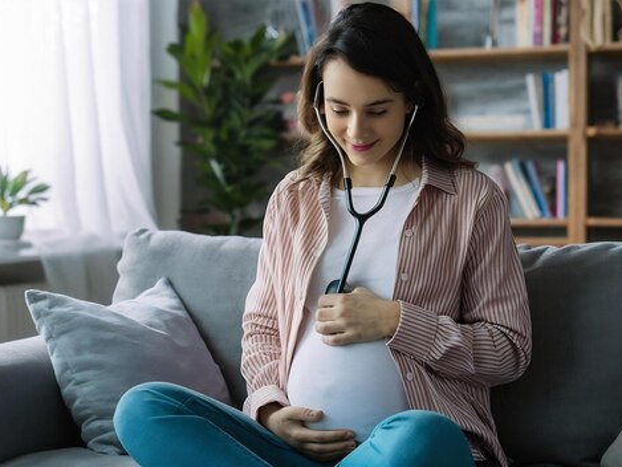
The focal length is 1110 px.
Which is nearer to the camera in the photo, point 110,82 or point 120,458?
point 120,458

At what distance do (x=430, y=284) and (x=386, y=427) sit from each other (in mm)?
332

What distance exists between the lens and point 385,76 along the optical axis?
68.1 inches

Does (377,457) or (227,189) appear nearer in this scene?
(377,457)

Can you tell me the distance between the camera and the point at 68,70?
3.58 meters

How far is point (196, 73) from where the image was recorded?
13.6ft

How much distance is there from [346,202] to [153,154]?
2.60 m

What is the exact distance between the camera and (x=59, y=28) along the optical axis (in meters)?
3.42

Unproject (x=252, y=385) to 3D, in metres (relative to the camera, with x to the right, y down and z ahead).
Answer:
(-0.10, 0.25, 1.82)

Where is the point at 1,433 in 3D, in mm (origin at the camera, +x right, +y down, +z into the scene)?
(-509, 329, 1821)

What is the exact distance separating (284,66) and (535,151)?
1048 mm

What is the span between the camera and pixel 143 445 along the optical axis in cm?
154

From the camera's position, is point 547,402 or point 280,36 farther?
point 280,36

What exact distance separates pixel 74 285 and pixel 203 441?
1.98m

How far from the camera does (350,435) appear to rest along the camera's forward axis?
1656 millimetres

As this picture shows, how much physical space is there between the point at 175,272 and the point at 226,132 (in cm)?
198

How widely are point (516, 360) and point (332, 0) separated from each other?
2.88 metres

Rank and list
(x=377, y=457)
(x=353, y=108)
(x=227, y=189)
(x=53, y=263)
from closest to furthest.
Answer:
(x=377, y=457), (x=353, y=108), (x=53, y=263), (x=227, y=189)

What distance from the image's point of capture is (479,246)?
1775mm

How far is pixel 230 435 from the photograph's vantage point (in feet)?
5.12

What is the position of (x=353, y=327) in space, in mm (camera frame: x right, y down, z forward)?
(64, 141, 1675)

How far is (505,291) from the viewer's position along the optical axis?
175 cm

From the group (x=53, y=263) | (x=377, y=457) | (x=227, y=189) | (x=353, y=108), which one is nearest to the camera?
(x=377, y=457)
